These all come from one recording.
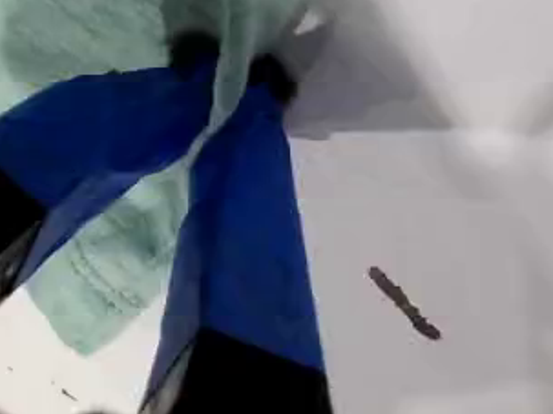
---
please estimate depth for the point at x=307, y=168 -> ~0.148 meters.
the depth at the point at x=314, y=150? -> ~0.145 meters.
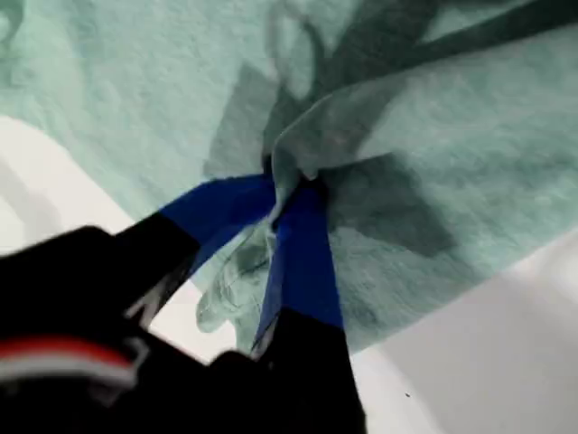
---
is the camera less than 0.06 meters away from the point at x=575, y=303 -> No.
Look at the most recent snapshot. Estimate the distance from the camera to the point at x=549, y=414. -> ~0.138 meters.
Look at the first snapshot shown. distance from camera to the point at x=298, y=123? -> ~0.143 meters.
